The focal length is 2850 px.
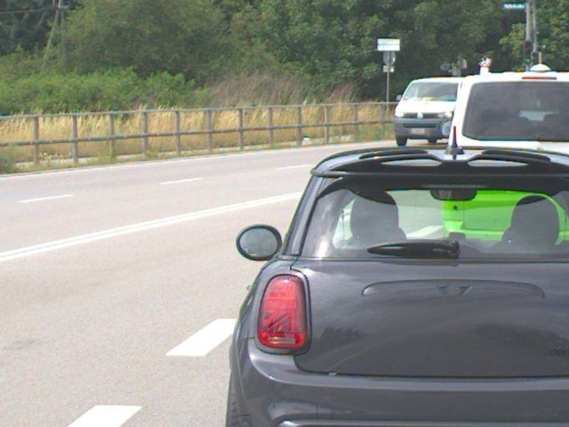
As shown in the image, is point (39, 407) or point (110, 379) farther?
point (110, 379)

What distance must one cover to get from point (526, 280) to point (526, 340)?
232mm

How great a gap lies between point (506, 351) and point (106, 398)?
5714 mm

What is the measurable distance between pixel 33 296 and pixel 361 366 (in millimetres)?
13182

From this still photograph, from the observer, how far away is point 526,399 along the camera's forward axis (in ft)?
33.4

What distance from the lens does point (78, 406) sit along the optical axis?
1503 cm

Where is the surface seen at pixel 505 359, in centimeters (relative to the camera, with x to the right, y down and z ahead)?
(78, 51, 1010)

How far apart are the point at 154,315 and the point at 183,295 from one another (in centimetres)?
223

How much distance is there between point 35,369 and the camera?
17.0m

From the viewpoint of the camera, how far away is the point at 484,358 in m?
10.1

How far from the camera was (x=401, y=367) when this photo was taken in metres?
10.1

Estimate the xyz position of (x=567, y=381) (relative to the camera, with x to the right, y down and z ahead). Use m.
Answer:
(1.00, 0.59, 10.09)

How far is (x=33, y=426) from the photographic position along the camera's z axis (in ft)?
46.3

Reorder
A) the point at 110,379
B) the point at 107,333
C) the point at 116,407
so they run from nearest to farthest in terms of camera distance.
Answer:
the point at 116,407 < the point at 110,379 < the point at 107,333

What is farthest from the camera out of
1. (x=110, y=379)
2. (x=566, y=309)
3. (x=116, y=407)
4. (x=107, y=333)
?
(x=107, y=333)

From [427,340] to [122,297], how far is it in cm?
1326

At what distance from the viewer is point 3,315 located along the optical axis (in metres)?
21.2

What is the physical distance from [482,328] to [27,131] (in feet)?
204

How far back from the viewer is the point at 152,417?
1456 centimetres

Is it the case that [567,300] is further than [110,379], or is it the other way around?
[110,379]

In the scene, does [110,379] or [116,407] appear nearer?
[116,407]

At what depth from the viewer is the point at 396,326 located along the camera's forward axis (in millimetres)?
9802

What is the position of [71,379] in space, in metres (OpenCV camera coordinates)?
(-1.23, 0.95, 16.56)
